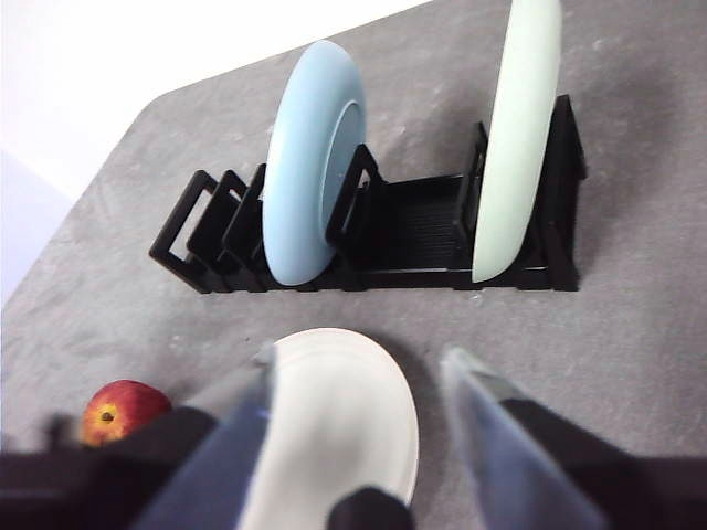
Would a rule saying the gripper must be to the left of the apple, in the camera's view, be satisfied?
no
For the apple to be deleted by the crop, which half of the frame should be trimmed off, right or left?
left
